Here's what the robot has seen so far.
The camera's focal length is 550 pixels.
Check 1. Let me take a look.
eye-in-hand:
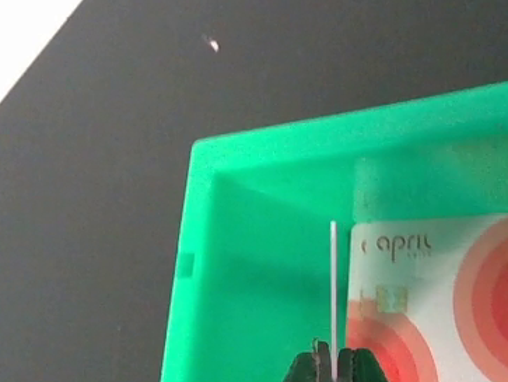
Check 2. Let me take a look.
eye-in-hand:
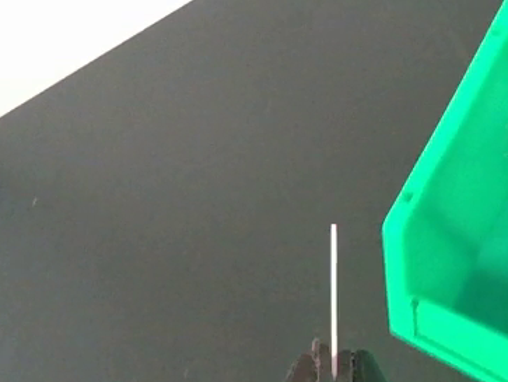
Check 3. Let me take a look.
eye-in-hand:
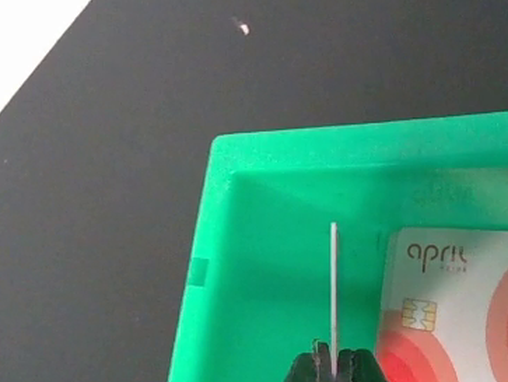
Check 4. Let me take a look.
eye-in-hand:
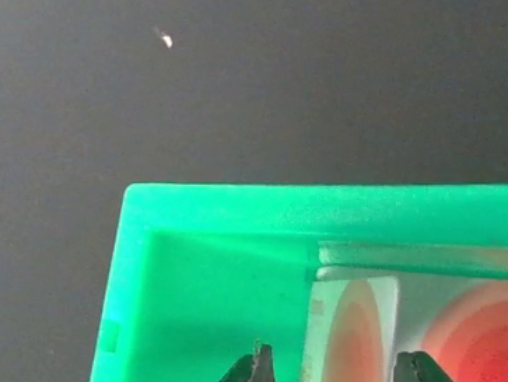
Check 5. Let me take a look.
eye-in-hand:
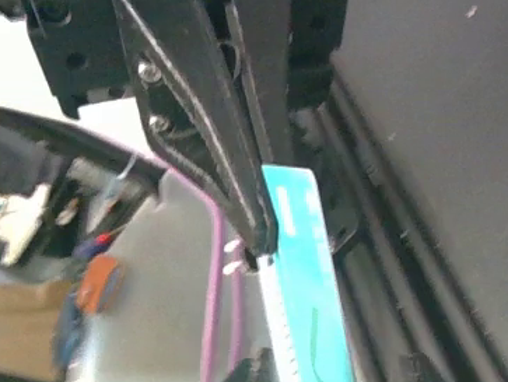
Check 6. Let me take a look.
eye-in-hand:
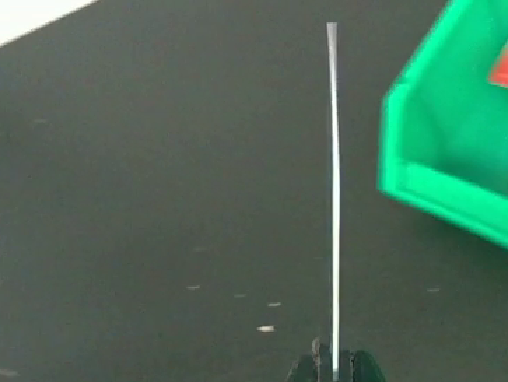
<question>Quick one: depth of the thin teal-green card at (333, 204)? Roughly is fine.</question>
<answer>40 centimeters</answer>
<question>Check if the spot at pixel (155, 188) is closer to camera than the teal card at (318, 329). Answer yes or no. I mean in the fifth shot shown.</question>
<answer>No</answer>
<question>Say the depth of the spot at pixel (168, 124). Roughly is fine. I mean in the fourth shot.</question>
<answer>25 centimeters</answer>
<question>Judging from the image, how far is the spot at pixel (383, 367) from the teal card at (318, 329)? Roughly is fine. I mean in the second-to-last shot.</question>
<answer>23 centimeters</answer>
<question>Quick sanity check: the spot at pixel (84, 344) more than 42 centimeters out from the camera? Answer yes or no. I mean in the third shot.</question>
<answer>No</answer>
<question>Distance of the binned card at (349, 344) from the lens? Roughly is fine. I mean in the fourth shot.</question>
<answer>15 centimeters</answer>
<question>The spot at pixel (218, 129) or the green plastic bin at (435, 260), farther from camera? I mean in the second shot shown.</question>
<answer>The spot at pixel (218, 129)</answer>
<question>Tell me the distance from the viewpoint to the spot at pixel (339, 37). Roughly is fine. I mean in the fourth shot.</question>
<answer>21 centimeters</answer>
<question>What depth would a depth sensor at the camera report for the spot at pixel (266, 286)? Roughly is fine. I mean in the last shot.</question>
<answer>41 centimeters</answer>
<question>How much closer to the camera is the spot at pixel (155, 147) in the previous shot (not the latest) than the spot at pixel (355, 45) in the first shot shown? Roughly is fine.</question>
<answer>5 centimeters</answer>
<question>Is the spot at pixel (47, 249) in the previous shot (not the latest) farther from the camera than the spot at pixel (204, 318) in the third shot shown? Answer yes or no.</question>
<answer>Yes</answer>
